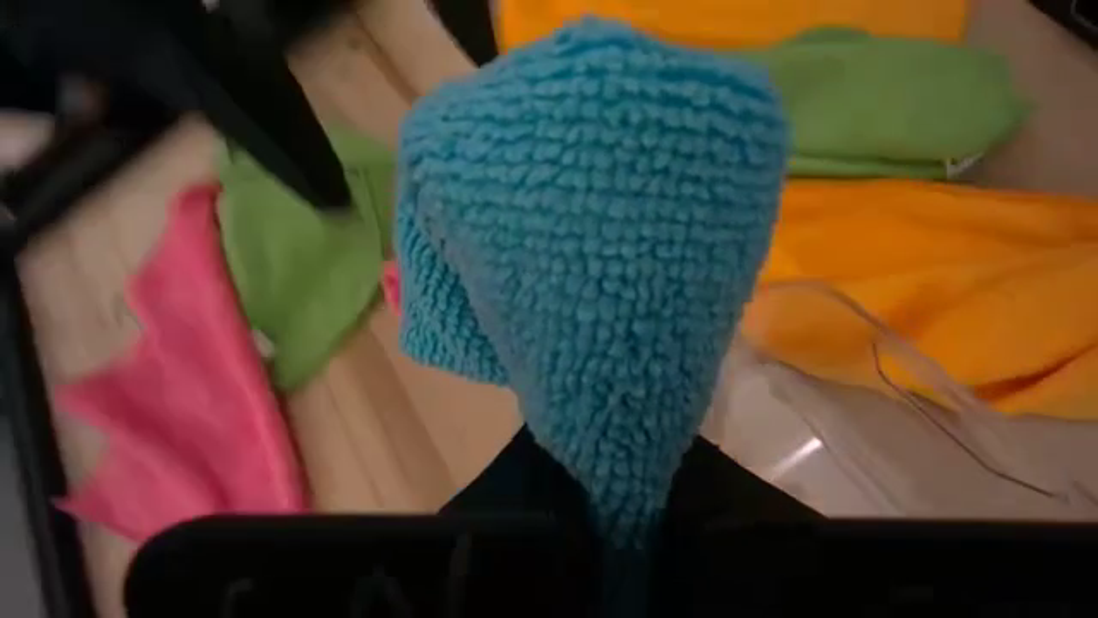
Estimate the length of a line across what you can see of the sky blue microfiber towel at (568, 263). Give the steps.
True size ≈ 5.1 cm
Edges: (398, 198), (733, 326)
Size in the image = sqrt((733 - 398)^2 + (326 - 198)^2) = 359 px
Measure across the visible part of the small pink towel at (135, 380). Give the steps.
True size ≈ 14.4 cm
Edges: (60, 402), (255, 346)
Size in the image = sqrt((255 - 60)^2 + (402 - 346)^2) = 203 px
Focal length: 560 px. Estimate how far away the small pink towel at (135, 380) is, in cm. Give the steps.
Depth = focal length * true size / size in the image = 560 * 14.4 / 203 = 39.7 cm
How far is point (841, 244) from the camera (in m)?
0.30
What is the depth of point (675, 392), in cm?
6.9
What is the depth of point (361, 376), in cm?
37.8
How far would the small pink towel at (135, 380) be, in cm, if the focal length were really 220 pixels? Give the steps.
Depth = focal length * true size / size in the image = 220 * 14.4 / 203 = 15.6 cm
